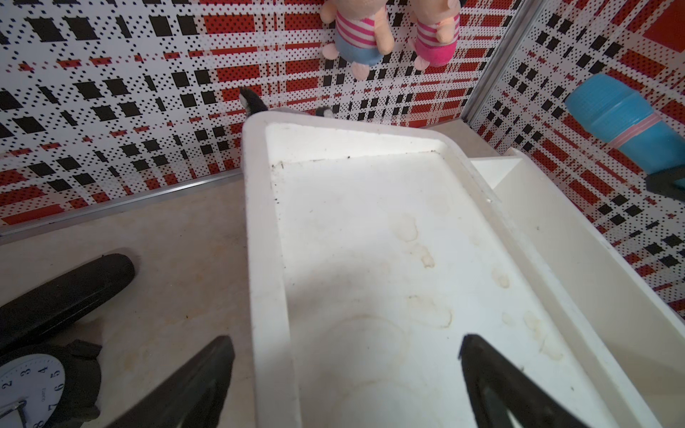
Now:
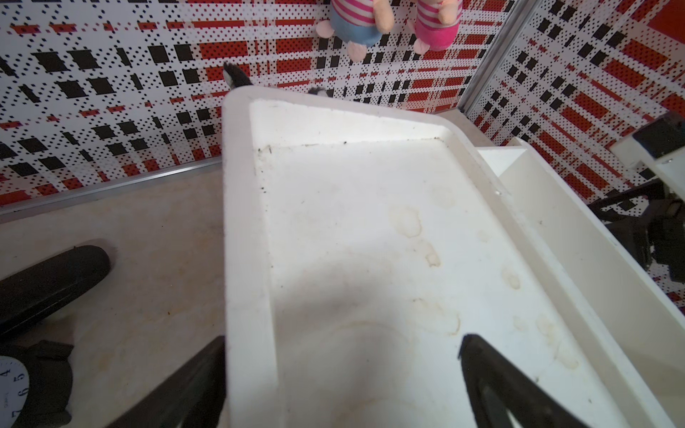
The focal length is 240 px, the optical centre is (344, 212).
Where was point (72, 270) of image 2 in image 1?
[102, 276]
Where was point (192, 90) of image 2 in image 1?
[209, 110]
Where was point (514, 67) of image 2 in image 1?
[514, 78]
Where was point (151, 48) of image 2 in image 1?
[174, 74]
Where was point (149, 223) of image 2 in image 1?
[169, 233]
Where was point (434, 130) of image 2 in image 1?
[431, 144]
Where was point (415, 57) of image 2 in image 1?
[417, 72]
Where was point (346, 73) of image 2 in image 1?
[351, 89]
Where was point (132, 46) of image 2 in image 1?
[158, 73]
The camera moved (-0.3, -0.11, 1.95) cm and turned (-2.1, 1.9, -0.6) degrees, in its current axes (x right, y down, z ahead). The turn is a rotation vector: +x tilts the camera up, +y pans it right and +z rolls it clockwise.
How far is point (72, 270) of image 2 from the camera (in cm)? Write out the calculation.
In image 1: (102, 276)
Lens distortion: small
With the camera's turn undone = (102, 276) rotated by (2.1, -1.9, 0.6) degrees = (87, 266)
Disparity in x = 87 - 72 = 15 px
Pixels from centre = 87 - 344 = -257 px
Depth = (focal length * move right - pixels from centre * move ahead) / disparity = (240 * (-0.3) - (-257) * 1.95) / 15 = (-72 - (-501.15)) / 15 = 429.15 / 15 = 28.6 cm
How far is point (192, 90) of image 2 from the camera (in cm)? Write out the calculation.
In image 1: (209, 110)
Lens distortion: small, but non-square pixels can throw off triangulation
Depth ≈ 38.4 cm
